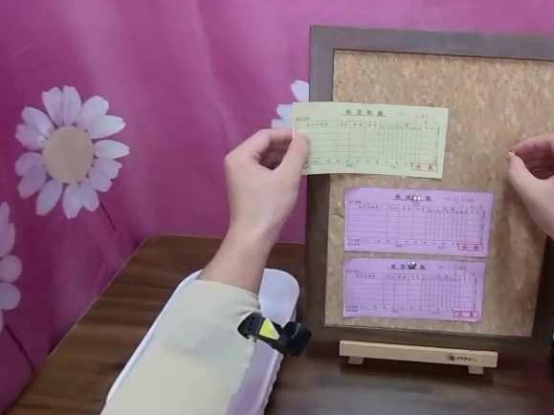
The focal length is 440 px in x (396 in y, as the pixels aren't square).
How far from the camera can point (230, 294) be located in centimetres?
38.8

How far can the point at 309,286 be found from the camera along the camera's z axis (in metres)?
0.537

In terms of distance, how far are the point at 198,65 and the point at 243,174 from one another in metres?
0.263

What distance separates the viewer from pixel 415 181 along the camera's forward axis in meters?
0.470

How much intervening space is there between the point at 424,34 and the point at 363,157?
0.154 meters

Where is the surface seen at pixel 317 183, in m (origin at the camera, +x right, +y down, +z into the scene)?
(0.045, -0.030, 0.498)

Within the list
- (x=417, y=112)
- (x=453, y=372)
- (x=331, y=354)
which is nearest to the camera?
(x=417, y=112)

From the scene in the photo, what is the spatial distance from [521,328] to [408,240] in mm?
184

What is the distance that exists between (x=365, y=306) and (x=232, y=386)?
0.206 meters

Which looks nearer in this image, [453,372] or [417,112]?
[417,112]

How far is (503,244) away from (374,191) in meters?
0.163

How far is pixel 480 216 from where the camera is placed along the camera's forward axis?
0.457 m

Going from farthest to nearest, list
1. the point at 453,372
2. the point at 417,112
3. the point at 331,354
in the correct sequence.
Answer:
the point at 331,354, the point at 453,372, the point at 417,112

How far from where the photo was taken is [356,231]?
0.502 metres

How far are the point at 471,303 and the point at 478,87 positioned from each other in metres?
0.275

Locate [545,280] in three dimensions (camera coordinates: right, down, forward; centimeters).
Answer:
(30.6, 9.6, 45.4)

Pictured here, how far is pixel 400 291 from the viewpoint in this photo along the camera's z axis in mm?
508

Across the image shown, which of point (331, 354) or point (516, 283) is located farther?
point (331, 354)

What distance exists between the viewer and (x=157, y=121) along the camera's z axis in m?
0.688

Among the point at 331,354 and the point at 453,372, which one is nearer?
the point at 453,372

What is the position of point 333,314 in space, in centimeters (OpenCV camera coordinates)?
(6.7, 14.4, 53.7)

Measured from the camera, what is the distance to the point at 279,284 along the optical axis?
0.639 meters

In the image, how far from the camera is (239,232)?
0.414 metres
